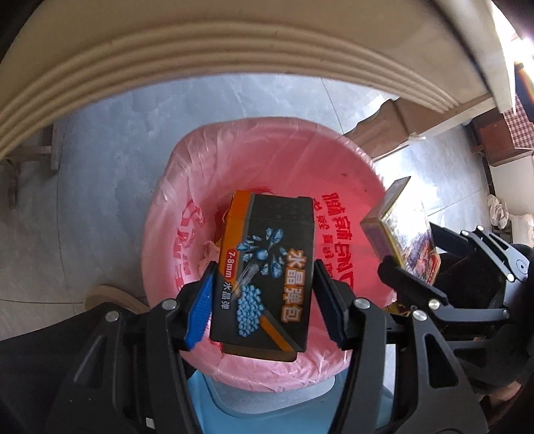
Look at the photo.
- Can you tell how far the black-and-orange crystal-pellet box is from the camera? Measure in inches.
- ~4.0 inches
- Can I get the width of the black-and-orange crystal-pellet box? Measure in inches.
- ~2.0 inches
